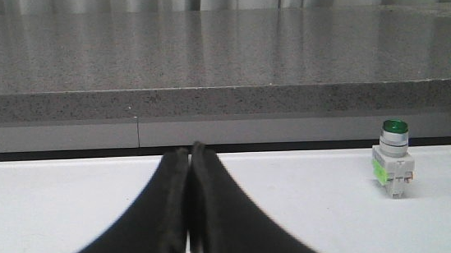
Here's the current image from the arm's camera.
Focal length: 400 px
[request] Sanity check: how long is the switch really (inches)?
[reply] 3.4 inches.
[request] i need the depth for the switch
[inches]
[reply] 16.7 inches, roughly.
